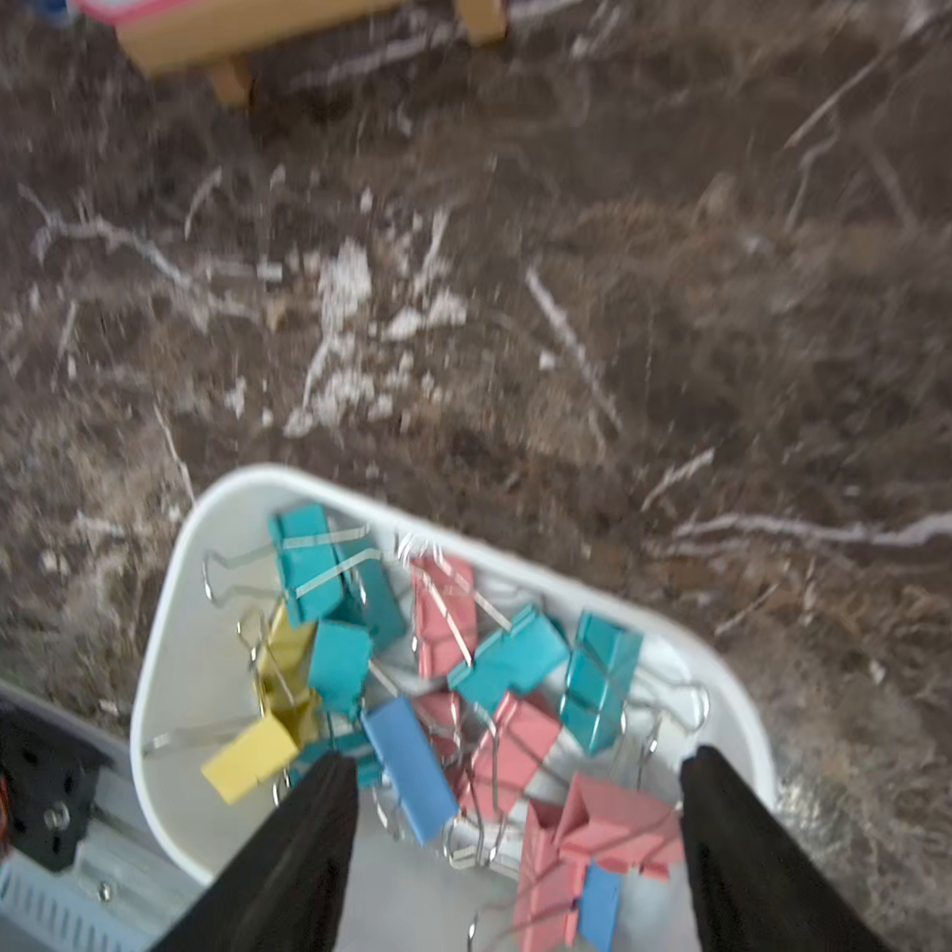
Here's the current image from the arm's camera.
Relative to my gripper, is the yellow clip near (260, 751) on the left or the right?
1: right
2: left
2
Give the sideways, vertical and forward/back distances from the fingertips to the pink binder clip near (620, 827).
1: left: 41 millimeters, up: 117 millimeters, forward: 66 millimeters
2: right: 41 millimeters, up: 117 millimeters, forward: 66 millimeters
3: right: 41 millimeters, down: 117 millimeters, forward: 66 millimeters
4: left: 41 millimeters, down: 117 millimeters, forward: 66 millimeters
3
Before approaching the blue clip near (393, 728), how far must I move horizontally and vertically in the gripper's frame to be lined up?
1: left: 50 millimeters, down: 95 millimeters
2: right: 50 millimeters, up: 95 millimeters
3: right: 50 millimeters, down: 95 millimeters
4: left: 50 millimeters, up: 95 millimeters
1
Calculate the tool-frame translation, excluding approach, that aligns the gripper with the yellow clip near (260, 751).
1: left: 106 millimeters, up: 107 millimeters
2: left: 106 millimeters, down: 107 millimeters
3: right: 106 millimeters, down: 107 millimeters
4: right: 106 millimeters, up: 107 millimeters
2
